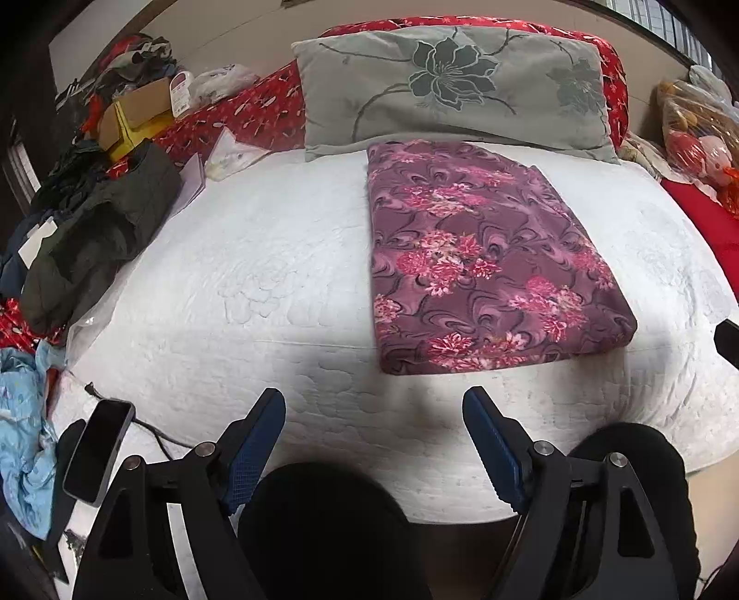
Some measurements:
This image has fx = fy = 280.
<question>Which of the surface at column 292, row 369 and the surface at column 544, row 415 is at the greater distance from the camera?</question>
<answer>the surface at column 292, row 369</answer>
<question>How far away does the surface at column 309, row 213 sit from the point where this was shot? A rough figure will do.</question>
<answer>369 mm</answer>
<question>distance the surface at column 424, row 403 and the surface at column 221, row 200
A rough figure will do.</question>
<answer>485 mm</answer>
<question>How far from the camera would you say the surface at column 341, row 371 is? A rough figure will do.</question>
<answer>233 mm</answer>
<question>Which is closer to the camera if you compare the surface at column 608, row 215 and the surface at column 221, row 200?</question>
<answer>the surface at column 608, row 215</answer>
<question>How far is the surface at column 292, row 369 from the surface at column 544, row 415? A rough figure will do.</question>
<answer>220 mm</answer>
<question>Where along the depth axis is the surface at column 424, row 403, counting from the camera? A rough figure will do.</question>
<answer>209 mm</answer>
